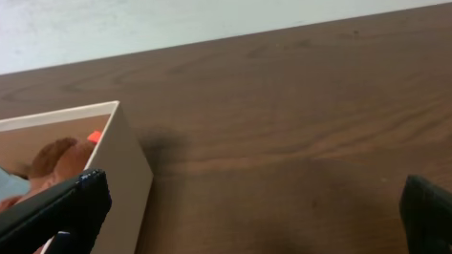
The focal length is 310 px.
Q: Where's the brown plush toy at column 58, row 162 relative to the claw, left or right? Reply in plain English.
A: Horizontally, the brown plush toy at column 58, row 162 is offset from the gripper to the left.
Q: Along the approach direction, how far must the gripper still advance to reach the brown plush toy at column 58, row 162? Reply in plain English.
A: The remaining forward travel before the fingers are even with the brown plush toy at column 58, row 162 is 0.124 m.
